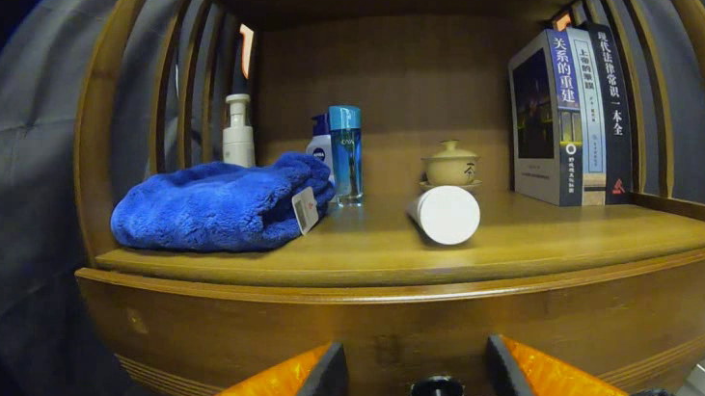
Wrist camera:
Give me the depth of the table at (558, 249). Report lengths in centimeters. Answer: 16.0 cm
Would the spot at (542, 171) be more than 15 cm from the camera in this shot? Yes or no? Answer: yes
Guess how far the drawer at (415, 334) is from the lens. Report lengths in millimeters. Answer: 132 mm
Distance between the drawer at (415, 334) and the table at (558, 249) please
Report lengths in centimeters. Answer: 10.8 cm
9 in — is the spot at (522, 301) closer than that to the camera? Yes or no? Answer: yes
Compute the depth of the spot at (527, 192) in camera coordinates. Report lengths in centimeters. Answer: 40.0 cm
